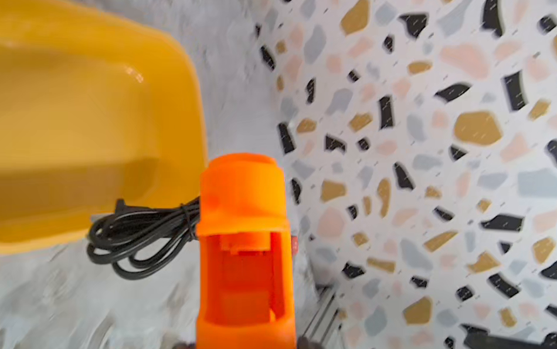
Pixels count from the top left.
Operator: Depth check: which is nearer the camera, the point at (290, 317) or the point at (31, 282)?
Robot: the point at (290, 317)
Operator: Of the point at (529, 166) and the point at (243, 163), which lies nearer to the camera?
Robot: the point at (243, 163)
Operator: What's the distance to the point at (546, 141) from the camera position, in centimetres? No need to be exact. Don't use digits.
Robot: sixty centimetres
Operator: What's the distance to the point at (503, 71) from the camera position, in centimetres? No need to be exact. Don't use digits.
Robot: fifty-nine centimetres
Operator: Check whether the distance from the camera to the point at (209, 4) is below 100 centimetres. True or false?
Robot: true
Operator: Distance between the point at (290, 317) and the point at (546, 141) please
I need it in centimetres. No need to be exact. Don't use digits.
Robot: sixty-four centimetres
